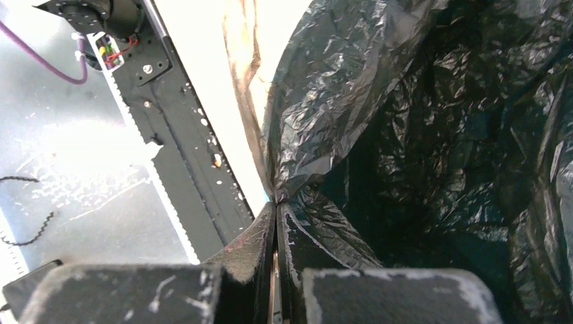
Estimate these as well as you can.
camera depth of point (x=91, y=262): 21 in
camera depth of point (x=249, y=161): 18 in
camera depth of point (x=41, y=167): 21 in
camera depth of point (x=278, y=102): 5 in
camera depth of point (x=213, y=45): 18 in
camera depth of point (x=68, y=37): 20 in
